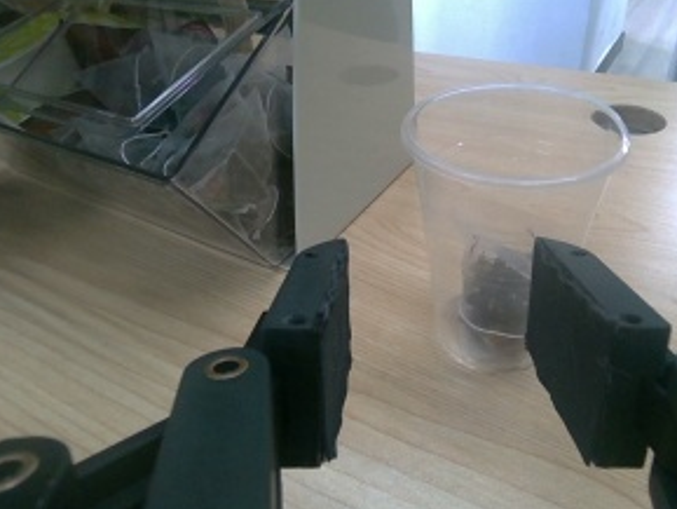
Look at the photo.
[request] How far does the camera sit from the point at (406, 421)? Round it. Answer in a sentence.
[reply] The point at (406, 421) appears at a camera distance of 7 inches.
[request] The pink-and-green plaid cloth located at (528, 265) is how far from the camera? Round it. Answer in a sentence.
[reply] I can't find the pink-and-green plaid cloth in this picture.
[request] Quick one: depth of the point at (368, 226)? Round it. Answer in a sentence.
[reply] The depth of the point at (368, 226) is 11 inches.
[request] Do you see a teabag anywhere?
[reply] yes
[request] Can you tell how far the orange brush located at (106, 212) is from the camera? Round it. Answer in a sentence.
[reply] I can't see the orange brush here.
